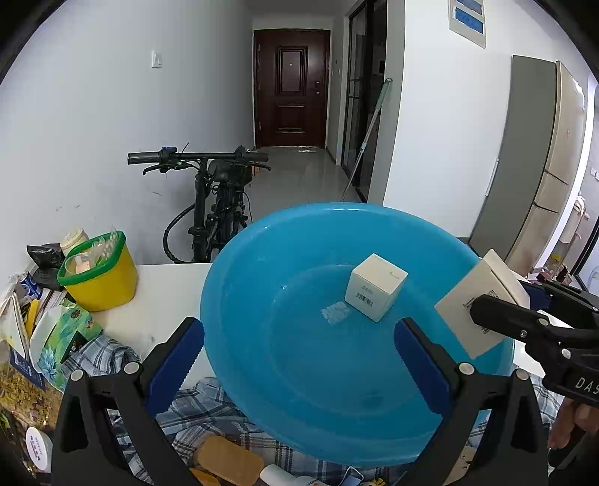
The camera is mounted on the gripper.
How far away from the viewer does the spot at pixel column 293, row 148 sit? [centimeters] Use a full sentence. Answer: From where the picture was taken, the spot at pixel column 293, row 148 is about 371.1 cm away.
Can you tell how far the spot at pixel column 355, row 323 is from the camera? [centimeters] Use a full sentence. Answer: The spot at pixel column 355, row 323 has a depth from the camera of 29.0 cm.
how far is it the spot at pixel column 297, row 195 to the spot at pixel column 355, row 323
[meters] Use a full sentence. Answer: Measured in 3D, the distance from the spot at pixel column 297, row 195 to the spot at pixel column 355, row 323 is 2.105 m.
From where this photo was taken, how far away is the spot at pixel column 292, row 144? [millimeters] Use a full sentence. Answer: The spot at pixel column 292, row 144 is at a depth of 3690 mm.
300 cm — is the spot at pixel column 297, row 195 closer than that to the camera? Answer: Yes
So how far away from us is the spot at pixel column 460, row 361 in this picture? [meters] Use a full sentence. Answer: Seen from the camera, the spot at pixel column 460, row 361 lies at a depth of 0.196 m.
